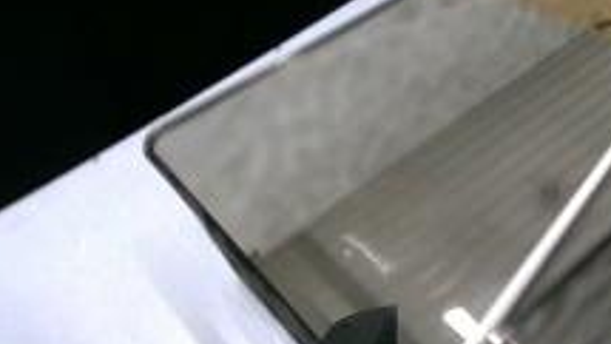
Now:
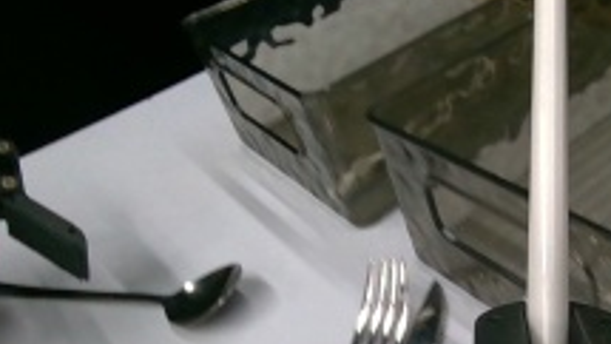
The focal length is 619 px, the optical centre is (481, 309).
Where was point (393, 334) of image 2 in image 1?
out of view
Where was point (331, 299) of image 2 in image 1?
out of view
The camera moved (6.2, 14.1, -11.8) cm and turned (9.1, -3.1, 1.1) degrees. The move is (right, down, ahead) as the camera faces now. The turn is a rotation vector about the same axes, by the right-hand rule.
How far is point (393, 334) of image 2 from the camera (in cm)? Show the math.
Match in image 1: out of view, so can't triangulate
Depth ≈ 25.8 cm
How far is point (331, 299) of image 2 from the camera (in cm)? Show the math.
Match in image 1: out of view, so can't triangulate
Depth ≈ 28.5 cm
